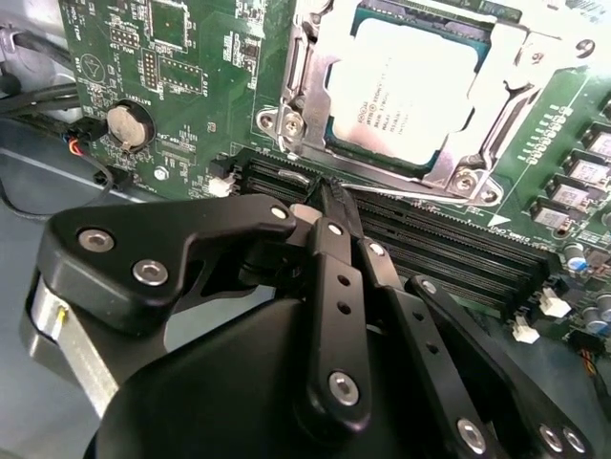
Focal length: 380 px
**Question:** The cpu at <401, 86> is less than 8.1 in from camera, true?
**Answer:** Yes.

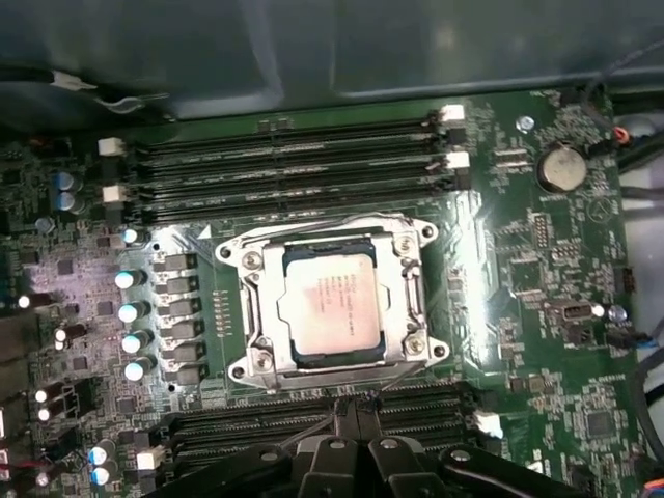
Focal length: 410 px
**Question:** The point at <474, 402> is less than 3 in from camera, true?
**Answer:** No.

